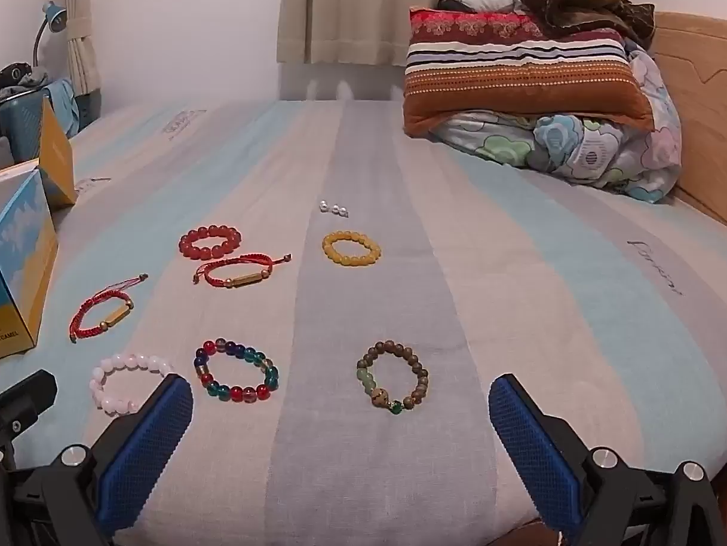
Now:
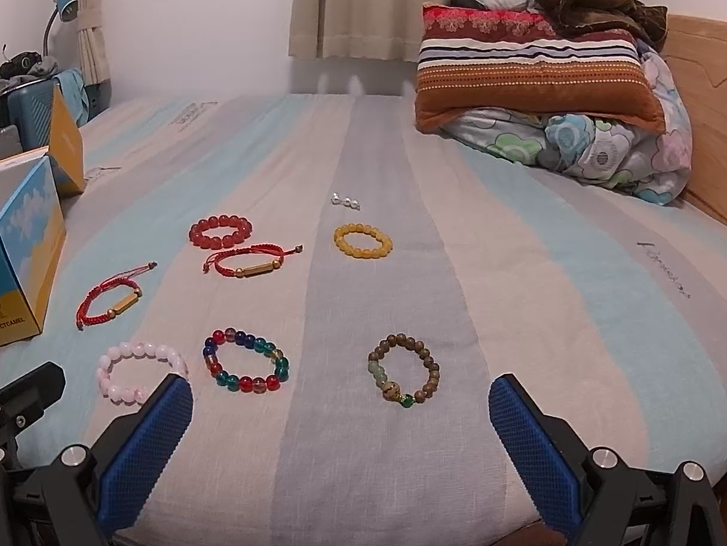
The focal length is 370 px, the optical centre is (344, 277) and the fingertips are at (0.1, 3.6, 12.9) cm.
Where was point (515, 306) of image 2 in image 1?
[507, 309]
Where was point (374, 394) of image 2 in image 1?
[364, 401]
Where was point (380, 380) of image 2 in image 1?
[369, 387]
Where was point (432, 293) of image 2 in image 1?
[423, 298]
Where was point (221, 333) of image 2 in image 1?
[211, 343]
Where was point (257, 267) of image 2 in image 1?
[246, 276]
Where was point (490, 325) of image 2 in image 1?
[482, 328]
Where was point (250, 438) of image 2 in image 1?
[243, 446]
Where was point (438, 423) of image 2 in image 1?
[429, 428]
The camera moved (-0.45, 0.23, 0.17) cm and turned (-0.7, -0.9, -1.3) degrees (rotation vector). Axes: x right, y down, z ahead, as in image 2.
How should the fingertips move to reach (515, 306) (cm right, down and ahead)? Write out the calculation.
Same point in image 1: (507, 309)
Lens distortion: small
With the camera's turn undone = (507, 309) rotated by (0.7, 0.9, 1.3) degrees = (513, 308)
Parallax in x = 513 - 515 = -2 px, too small to triangulate
Depth ~ 33.1 cm
Right of the camera ~ 16.6 cm
Down from the camera ~ 2.8 cm
From the fingertips = (right, down, depth) - fingertips = (16.6, 2.8, 33.1) - (0.1, 3.6, 12.9) = (16.5, -0.8, 20.2) cm
Would closing now pinch that exact spot? no
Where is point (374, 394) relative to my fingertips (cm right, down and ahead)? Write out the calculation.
Same point in image 1: (364, 401)
Lens distortion: small
With the camera's turn undone = (364, 401) rotated by (0.7, 0.9, 1.3) degrees = (367, 397)
Parallax in x = 367 - 374 = -7 px, too small to triangulate
Depth ~ 24.9 cm
Right of the camera ~ 2.1 cm
Down from the camera ~ 8.2 cm
From the fingertips = (right, down, depth) - fingertips = (2.1, 8.2, 24.9) - (0.1, 3.6, 12.9) = (2.0, 4.6, 12.0) cm
Would closing now pinch that exact spot? no
